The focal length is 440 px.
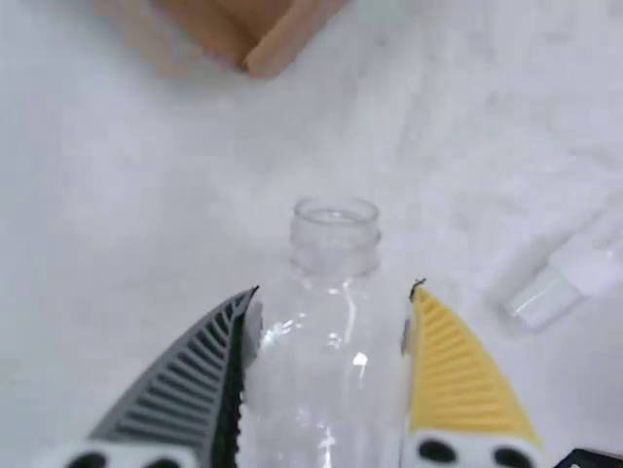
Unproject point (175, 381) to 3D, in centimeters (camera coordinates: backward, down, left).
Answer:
(-9.2, 3.0, 2.9)

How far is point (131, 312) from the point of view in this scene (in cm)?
21.7

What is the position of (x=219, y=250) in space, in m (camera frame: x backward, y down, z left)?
(-0.200, 0.007, 0.043)

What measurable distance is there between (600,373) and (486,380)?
0.136 metres

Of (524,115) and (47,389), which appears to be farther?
(47,389)

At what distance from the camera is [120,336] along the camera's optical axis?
22.2 centimetres

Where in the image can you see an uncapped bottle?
[335, 351]

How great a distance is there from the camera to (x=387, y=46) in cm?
15.5

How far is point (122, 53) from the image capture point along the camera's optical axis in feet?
0.590

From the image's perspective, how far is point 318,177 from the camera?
0.572ft

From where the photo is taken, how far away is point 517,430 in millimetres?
80

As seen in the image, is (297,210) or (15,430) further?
(15,430)

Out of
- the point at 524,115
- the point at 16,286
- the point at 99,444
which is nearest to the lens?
the point at 99,444

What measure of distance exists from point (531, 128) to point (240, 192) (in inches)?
4.56

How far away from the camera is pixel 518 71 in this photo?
15.4 cm

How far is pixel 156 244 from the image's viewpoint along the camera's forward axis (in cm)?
20.4

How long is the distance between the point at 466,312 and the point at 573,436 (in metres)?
0.083

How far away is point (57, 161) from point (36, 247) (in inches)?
1.75
